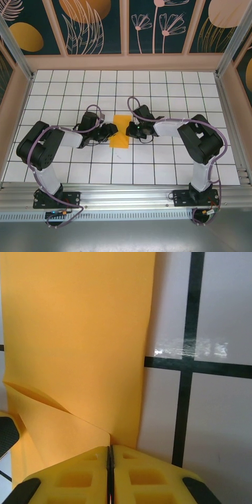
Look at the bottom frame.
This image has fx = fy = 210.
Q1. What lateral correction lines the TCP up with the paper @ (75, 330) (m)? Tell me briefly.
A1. Laterally, the paper @ (75, 330) lies away from the gripper tips by 0.016 m to the left.

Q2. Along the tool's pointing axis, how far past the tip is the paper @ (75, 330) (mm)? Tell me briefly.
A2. To be level with the paper @ (75, 330), the gripper must still advance 24 mm.

